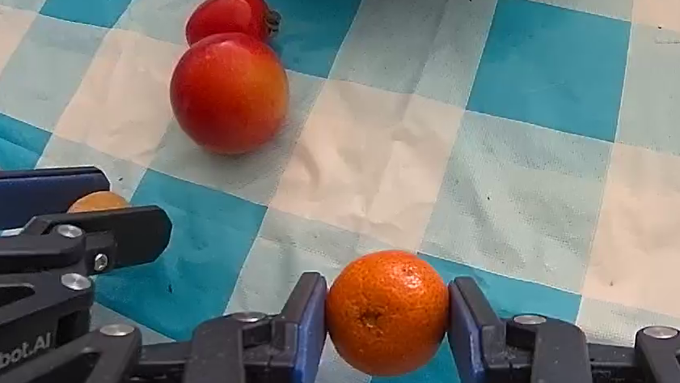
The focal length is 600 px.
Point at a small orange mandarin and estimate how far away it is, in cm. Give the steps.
Position in the image: (386, 312)
Edges: (388, 250), (388, 376)
Size in the image = 376 - 250 = 126 px
Actual size ~ 2.9 cm
Depth = focal length * actual size / size in the image = 600 * 2.9 / 126 = 13.8 cm
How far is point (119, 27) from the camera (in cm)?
25.6
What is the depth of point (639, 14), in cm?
22.4
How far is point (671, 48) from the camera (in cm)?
21.4
